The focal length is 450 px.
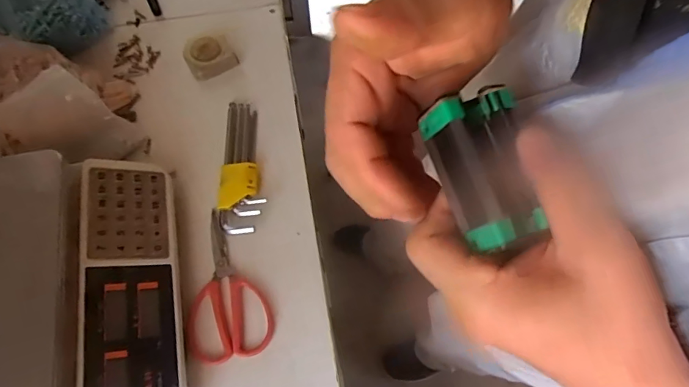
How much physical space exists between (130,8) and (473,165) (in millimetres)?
734

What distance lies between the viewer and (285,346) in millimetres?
547

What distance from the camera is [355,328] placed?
1.299 metres

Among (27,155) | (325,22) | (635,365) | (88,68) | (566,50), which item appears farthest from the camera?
(325,22)

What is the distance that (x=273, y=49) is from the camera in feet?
2.364

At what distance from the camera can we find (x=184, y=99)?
0.690m

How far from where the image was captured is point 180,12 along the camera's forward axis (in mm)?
751

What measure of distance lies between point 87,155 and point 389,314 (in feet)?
3.136

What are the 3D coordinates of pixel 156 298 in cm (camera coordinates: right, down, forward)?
(-21.8, 12.1, 52.5)

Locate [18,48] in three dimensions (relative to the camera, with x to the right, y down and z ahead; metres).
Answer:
(-0.432, -0.192, 0.601)

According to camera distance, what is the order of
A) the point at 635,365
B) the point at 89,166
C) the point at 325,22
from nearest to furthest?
the point at 635,365, the point at 89,166, the point at 325,22

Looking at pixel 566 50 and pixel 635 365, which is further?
pixel 566 50

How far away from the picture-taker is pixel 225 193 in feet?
1.962

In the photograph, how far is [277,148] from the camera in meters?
0.644

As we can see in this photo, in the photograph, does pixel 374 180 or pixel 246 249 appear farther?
pixel 246 249

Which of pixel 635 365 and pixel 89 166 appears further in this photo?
pixel 89 166

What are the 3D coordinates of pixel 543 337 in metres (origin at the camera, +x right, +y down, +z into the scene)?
(0.087, 0.063, 0.198)

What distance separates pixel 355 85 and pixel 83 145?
1.792ft

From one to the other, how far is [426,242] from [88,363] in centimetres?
41.3

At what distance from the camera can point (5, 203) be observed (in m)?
0.609

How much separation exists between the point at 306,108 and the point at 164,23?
2.495 feet

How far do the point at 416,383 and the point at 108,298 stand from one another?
0.968m

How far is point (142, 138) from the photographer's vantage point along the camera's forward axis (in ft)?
2.137
